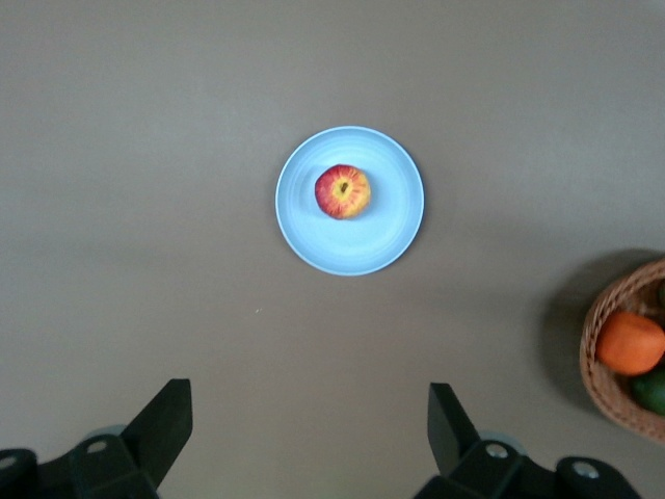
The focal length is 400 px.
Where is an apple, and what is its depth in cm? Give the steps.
Position in the image: (343, 191)
Edges: (315, 191), (370, 191)
Size in the image = 370 - 315 = 55 px
Real size ≈ 6.8 cm
Depth = focal length · real size / size in the image = 400 · 6.8 / 55 = 49.5 cm
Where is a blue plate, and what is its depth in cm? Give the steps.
Position in the image: (361, 244)
Edges: (275, 200), (423, 200)
Size in the image = 423 - 275 = 148 px
Real size ≈ 19.8 cm
Depth = focal length · real size / size in the image = 400 · 19.8 / 148 = 53.5 cm
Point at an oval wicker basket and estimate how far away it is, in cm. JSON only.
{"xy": [634, 293], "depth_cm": 52.8}
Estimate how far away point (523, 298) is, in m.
0.566
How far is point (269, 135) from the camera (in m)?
0.558
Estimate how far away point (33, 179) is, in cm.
60.1
